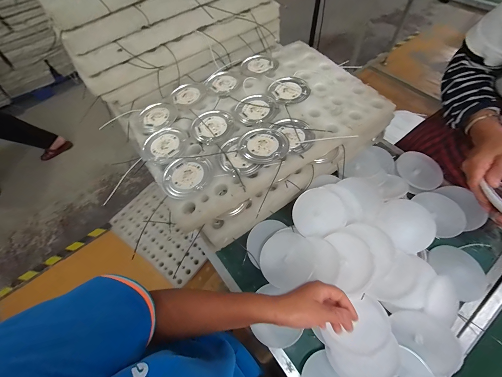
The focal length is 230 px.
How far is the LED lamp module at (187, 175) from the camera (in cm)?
45.3
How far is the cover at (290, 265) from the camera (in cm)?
46.9
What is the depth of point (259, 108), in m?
0.53
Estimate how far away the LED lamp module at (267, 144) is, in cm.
47.6
